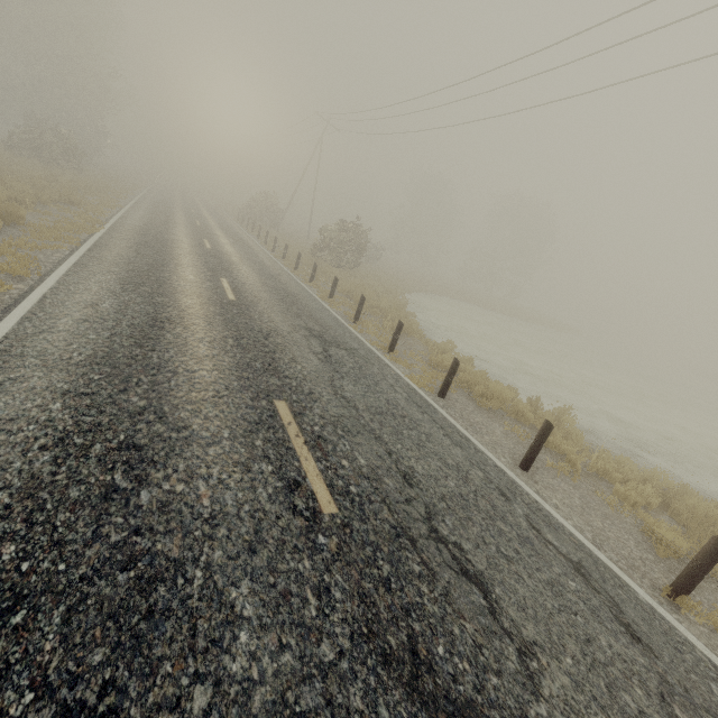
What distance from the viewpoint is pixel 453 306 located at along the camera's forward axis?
102 ft

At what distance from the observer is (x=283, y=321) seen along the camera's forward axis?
30.7ft

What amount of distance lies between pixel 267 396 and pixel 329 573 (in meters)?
2.97

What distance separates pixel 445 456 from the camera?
5742 millimetres

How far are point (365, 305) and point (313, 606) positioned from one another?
42.8ft

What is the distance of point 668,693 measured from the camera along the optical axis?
10.4ft

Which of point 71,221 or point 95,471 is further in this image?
point 71,221

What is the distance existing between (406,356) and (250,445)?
7.41 m

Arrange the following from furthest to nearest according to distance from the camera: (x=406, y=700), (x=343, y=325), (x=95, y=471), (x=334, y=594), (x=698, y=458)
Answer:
(x=698, y=458) > (x=343, y=325) > (x=95, y=471) > (x=334, y=594) > (x=406, y=700)

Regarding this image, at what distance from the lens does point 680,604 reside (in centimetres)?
455

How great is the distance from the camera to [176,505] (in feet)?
10.7

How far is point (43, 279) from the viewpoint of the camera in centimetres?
727

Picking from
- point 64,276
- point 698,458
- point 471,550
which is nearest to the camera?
point 471,550

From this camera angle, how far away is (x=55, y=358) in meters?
4.82

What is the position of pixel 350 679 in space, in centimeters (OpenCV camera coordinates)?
(-6, 217, 243)

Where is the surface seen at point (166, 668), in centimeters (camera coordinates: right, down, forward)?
(-117, 189, 219)

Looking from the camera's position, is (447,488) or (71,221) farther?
(71,221)

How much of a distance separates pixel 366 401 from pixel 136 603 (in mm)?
4539

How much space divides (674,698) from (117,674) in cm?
445

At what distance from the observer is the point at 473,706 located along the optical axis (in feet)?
8.27

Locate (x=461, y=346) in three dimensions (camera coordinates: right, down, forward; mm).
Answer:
(4763, -599, 16656)

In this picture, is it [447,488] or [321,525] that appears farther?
[447,488]
